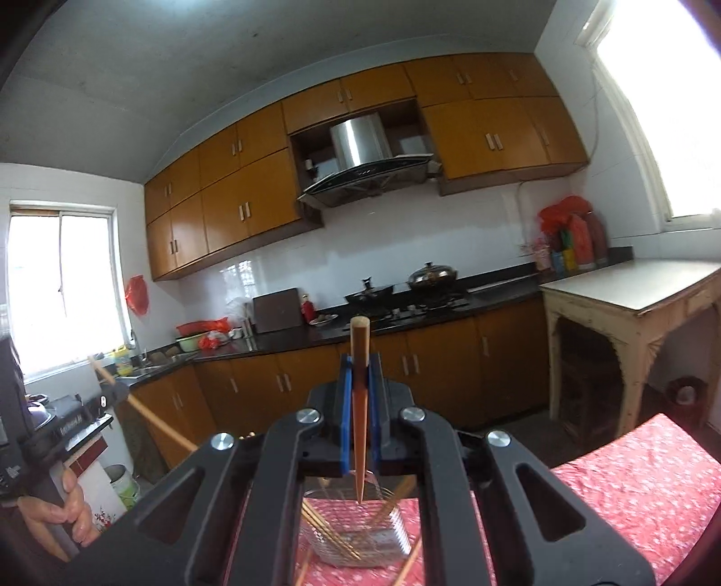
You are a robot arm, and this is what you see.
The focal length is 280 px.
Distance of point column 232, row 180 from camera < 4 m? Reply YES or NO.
YES.
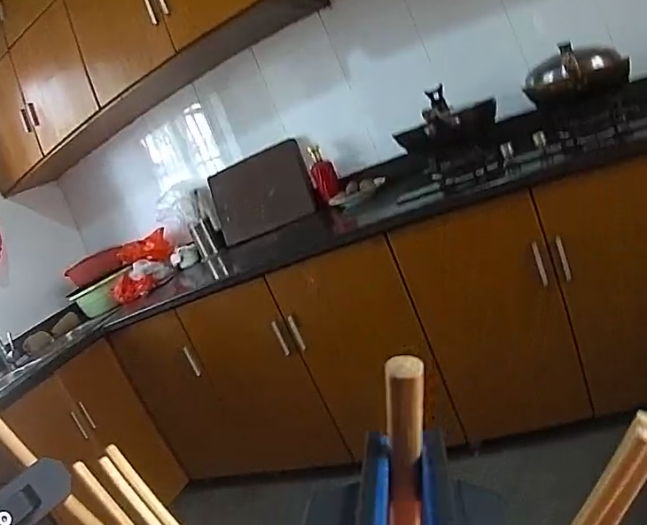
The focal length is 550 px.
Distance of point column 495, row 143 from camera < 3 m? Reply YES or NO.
YES.
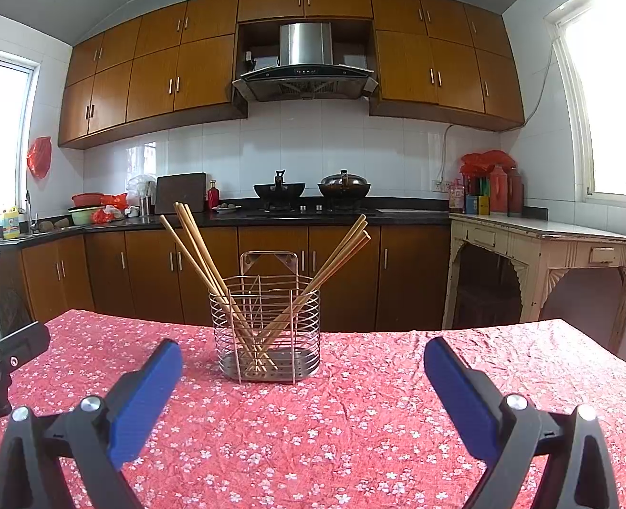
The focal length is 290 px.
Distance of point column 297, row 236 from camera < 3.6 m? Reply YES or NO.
YES.
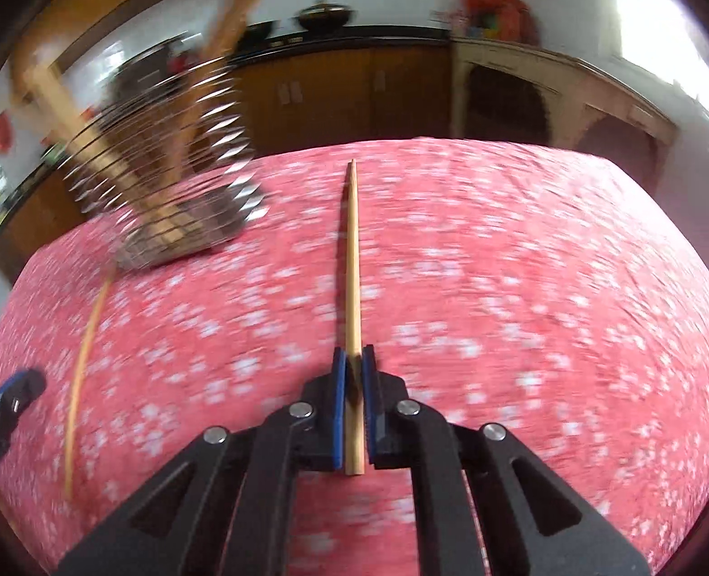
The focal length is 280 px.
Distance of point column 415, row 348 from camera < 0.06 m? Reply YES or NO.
NO.
